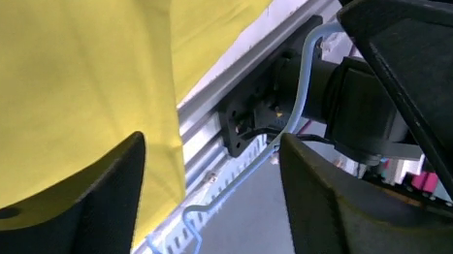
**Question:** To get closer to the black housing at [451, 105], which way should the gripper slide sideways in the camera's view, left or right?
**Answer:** right

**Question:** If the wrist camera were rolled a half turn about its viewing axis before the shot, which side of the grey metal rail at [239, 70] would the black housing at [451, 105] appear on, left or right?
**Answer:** left

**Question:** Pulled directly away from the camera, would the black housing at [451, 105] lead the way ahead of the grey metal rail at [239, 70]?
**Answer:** no

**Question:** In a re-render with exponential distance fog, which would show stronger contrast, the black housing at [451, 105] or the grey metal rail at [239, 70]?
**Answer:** the black housing

